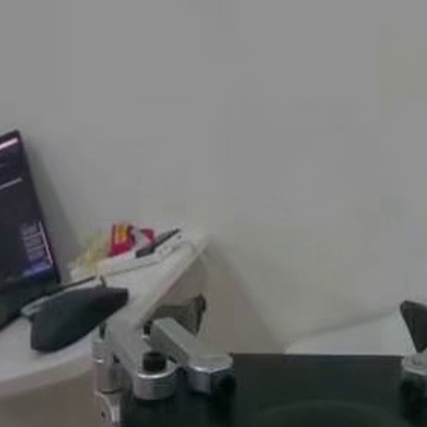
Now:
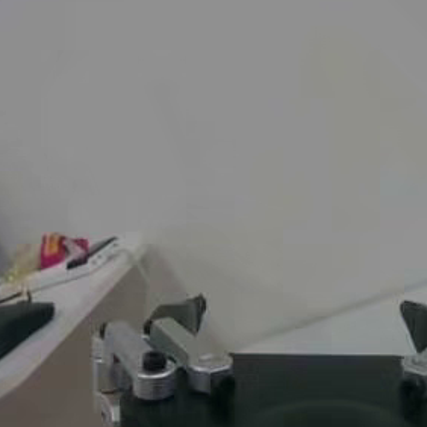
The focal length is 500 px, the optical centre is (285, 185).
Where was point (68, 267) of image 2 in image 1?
[137, 255]
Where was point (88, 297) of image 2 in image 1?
[158, 284]
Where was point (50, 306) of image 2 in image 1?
[124, 291]
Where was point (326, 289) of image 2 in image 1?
[380, 289]
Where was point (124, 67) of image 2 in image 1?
[194, 67]
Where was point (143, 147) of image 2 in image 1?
[208, 144]
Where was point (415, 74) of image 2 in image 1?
out of view
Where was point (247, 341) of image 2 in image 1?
[296, 337]
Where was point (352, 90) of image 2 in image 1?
[414, 94]
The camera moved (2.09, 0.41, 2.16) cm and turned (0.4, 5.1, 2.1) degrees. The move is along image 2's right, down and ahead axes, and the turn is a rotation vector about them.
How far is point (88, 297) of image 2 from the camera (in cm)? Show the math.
In image 1: (158, 284)
Lens distortion: small
Corrected for the turn = (158, 284) rotated by (-0.4, -5.1, -2.1) degrees = (113, 296)
Disparity in x = 113 - 88 = 25 px
Pixels from centre = 113 - 285 = -172 px
Depth = (focal length × move right - pixels from centre × move ahead) / disparity = (500 × 2.09 - (-172) × 2.16) / 25 = (1045 - (-371.52)) / 25 = 1416.52 / 25 = 56.7 cm
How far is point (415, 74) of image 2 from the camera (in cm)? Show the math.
In image 1: out of view, so can't triangulate
Estimated depth ≈ 65.3 cm
